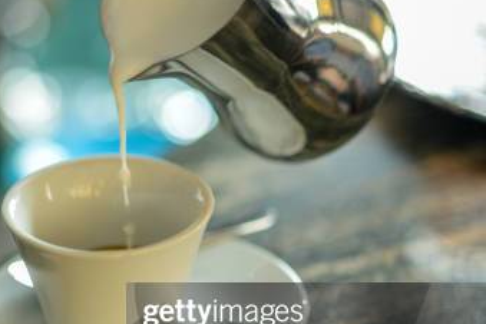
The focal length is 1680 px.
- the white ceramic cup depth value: 75.8 centimetres
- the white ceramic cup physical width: 8.5 centimetres
